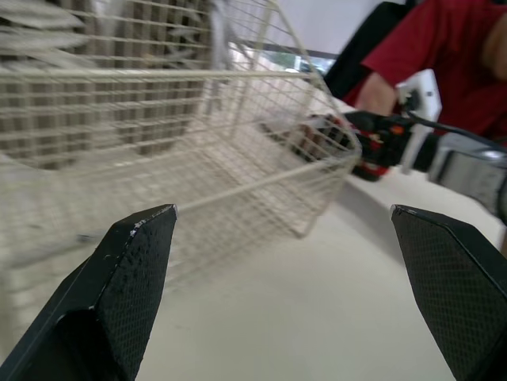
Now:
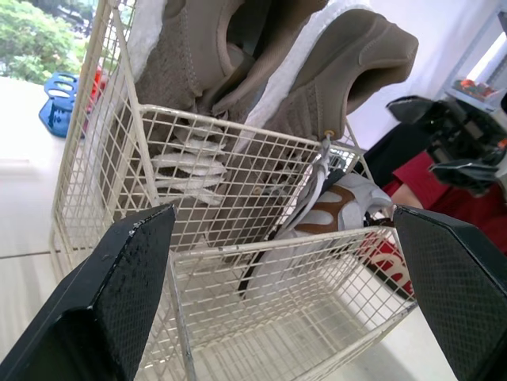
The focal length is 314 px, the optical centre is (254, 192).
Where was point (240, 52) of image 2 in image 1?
out of view
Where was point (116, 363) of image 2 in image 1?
on the gripper
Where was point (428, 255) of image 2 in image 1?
on the gripper
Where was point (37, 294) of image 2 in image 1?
out of view
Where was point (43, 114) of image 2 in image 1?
out of view
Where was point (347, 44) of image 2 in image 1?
out of view
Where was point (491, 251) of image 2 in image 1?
on the gripper
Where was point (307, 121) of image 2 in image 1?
out of view
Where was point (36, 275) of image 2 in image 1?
out of view
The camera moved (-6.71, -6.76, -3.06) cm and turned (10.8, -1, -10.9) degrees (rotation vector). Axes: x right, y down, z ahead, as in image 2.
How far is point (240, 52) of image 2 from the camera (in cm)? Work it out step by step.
Match in image 1: out of view, so can't triangulate
Depth by eye: about 17.5 cm
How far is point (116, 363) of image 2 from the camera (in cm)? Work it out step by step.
Match in image 1: it moves with the camera, so can't triangulate
Depth by eye: about 6.2 cm
